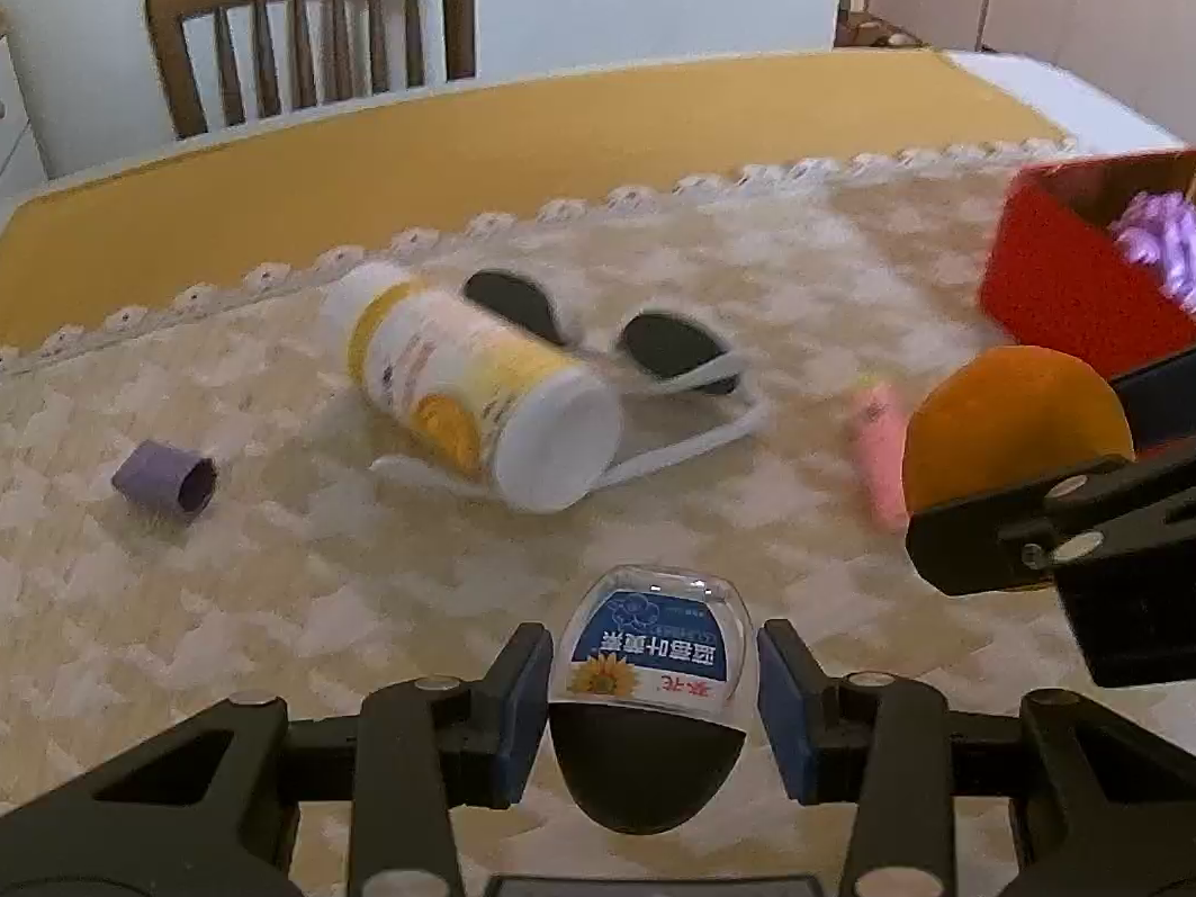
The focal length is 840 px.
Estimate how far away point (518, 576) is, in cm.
23.7
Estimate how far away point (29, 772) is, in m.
0.175
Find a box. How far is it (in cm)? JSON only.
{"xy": [1058, 283], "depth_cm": 29.5}
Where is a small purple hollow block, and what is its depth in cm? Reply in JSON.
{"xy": [164, 476], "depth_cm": 23.8}
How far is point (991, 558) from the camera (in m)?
0.145
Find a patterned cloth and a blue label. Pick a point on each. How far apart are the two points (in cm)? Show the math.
Patterned cloth: at (39, 628), depth ~ 20.9 cm
Blue label: at (646, 628), depth ~ 14.8 cm
Offset in the image plane ~ 19.4 cm
Depth offset = 20.9 - 14.8 = 6.1 cm
Distance = sqrt(offset in the image plane**2 + depth offset**2) = sqrt(19.4**2 + 6.1**2) = 20.3 cm
